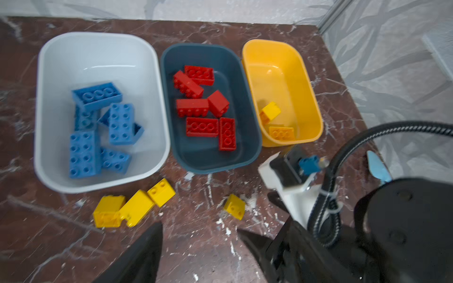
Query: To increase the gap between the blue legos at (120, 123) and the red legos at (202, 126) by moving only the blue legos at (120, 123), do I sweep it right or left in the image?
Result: left
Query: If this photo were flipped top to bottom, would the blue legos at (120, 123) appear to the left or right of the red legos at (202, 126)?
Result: left
